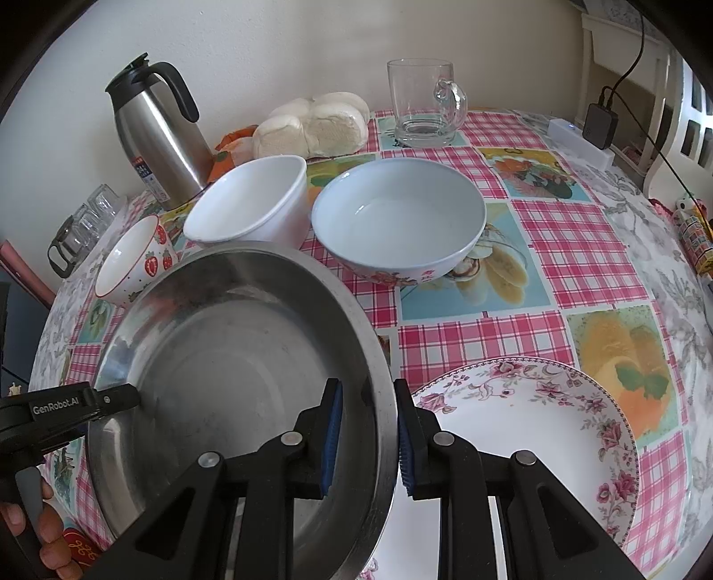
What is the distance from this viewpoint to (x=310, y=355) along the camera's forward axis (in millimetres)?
148

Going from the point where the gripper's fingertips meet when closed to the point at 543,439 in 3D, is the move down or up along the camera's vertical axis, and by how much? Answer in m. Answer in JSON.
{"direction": "down", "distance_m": 0.037}

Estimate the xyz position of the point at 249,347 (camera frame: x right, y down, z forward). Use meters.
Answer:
(-0.070, 0.021, 0.161)

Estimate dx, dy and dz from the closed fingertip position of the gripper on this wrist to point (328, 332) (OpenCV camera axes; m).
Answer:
(-0.018, -0.027, 0.012)

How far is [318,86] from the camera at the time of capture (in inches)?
14.70

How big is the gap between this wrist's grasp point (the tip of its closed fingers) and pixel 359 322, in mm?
35

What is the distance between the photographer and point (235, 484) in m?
0.061

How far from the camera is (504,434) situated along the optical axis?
12.9 centimetres

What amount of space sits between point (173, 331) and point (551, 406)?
0.882 ft

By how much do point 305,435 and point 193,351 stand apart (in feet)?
0.446

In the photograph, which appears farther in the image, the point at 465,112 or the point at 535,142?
the point at 535,142

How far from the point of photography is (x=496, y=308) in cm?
17.5

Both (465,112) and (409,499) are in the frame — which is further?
(465,112)

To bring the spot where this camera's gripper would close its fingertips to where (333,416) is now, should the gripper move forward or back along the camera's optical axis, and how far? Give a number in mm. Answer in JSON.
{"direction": "back", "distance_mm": 40}

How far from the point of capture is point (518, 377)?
0.132 meters

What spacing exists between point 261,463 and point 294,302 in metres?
0.105

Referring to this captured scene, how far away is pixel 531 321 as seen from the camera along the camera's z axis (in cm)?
16.5

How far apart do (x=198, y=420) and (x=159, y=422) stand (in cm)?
4.4

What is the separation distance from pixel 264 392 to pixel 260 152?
0.296m

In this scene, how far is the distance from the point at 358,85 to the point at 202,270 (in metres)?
0.454

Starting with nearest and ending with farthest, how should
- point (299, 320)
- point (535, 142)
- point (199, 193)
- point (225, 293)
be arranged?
point (299, 320), point (225, 293), point (535, 142), point (199, 193)

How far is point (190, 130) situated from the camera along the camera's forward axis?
0.295 meters

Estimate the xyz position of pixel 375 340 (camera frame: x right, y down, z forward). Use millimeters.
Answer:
(6, 11, 114)

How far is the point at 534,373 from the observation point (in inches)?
5.03

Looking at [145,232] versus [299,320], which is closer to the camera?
[299,320]

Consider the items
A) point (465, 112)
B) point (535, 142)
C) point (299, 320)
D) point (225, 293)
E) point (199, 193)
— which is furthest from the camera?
point (199, 193)

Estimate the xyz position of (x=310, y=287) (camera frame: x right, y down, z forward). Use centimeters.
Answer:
(-2.7, -1.4, 14.2)
